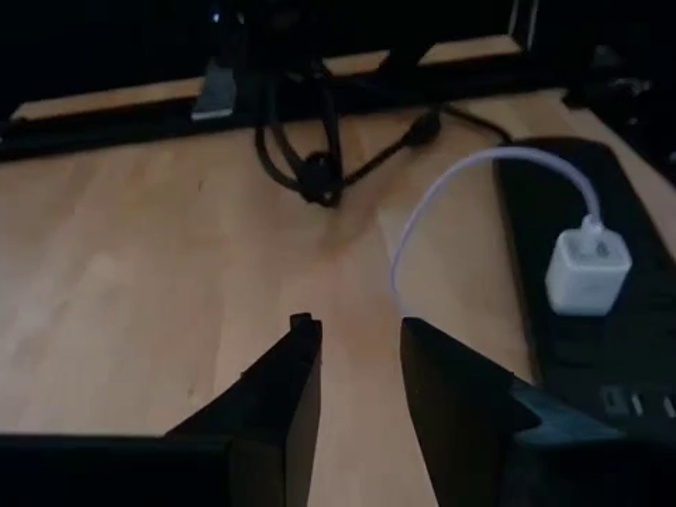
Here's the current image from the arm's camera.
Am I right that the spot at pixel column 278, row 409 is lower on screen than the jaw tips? Yes.
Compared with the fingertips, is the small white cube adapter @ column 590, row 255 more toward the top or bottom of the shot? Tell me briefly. The small white cube adapter @ column 590, row 255 is closer to the top edge than the fingertips.
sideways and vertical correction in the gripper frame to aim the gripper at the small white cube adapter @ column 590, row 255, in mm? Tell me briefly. You'd move 148 mm to the right and 33 mm down.
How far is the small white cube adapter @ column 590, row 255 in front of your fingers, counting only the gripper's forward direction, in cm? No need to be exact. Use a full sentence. To be level with the small white cube adapter @ column 590, row 255, the gripper must still advance 15 cm.
